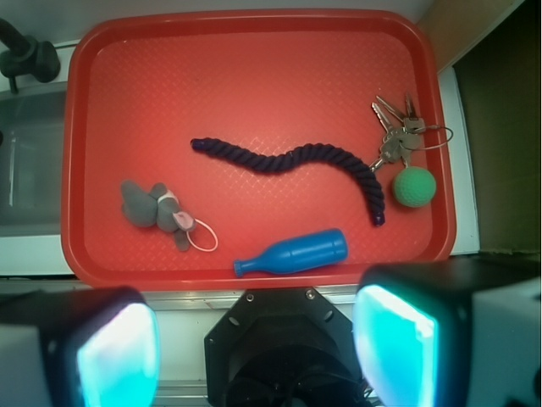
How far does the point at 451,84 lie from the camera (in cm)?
31.7

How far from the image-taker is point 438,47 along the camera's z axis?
290 millimetres

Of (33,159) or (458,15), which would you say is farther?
(33,159)

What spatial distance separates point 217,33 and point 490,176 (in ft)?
1.12

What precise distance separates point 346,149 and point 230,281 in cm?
18.5

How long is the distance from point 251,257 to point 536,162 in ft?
0.94

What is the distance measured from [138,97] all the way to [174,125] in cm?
5.3

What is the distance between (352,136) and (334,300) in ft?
0.58

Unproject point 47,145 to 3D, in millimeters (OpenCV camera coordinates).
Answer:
(-237, -70, 300)

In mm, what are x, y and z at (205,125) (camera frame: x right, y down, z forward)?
(-57, -90, 303)

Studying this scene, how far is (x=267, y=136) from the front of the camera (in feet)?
0.99

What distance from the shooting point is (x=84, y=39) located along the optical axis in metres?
0.30

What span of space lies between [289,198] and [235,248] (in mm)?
77

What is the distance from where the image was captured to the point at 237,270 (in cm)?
27.6

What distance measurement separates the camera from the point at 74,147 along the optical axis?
0.29 m

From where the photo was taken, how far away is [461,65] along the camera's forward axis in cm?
30.8

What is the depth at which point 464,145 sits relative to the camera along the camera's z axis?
31.0 centimetres

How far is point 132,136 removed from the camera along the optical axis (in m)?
0.30

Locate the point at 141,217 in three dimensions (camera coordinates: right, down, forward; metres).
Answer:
(-0.118, 0.010, 0.281)
